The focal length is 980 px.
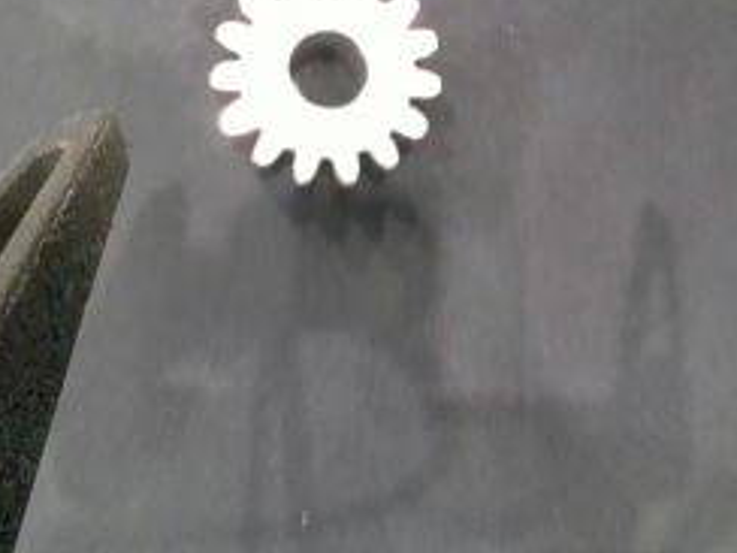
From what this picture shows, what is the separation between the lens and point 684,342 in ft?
0.72

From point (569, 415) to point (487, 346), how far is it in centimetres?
2.4

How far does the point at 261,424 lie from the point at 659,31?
4.81 inches

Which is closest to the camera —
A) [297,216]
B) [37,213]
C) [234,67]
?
[37,213]

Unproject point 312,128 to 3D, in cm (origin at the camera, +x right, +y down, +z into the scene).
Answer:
(-1.0, -2.7, 17.9)

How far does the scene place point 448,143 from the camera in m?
0.21

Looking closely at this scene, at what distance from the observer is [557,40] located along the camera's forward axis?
210 mm

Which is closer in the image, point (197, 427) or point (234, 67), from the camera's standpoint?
point (234, 67)

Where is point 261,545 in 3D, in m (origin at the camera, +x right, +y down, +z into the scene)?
(-0.022, 0.055, 0.210)

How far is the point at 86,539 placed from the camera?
0.21m

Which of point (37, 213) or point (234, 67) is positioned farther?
point (234, 67)

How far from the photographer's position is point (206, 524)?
209mm

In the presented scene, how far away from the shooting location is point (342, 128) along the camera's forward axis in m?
0.18

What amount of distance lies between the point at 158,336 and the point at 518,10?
0.10 metres

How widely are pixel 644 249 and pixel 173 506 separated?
0.374 ft

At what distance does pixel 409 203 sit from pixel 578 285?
42mm

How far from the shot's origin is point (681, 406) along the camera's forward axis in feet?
0.72

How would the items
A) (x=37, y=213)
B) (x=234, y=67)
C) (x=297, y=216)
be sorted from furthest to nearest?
(x=297, y=216) → (x=234, y=67) → (x=37, y=213)

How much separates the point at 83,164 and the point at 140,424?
10.2 centimetres

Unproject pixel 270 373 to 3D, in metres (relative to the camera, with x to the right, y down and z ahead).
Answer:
(-0.020, 0.020, 0.208)

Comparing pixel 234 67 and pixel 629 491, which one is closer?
pixel 234 67

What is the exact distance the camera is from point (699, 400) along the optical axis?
220 mm

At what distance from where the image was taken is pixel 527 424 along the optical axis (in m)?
0.21
